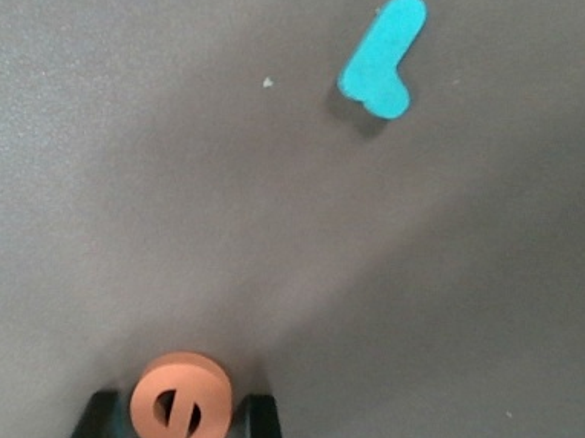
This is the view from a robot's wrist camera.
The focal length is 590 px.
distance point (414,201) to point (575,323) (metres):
0.05
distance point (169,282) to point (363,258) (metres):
0.05
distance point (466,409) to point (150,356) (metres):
0.08
